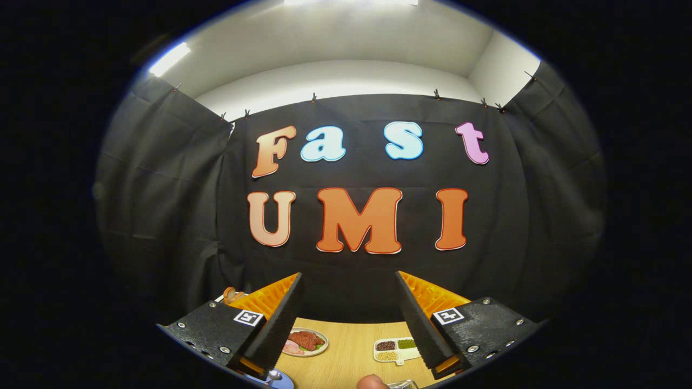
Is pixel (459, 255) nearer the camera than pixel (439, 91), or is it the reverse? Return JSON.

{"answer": "pixel (459, 255)"}

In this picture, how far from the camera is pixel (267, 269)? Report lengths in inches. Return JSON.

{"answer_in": 31.6}

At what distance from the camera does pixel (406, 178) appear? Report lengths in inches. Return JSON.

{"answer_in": 27.6}

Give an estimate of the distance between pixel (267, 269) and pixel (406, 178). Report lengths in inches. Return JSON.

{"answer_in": 33.6}

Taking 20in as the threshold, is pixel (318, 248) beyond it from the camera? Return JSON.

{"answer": true}

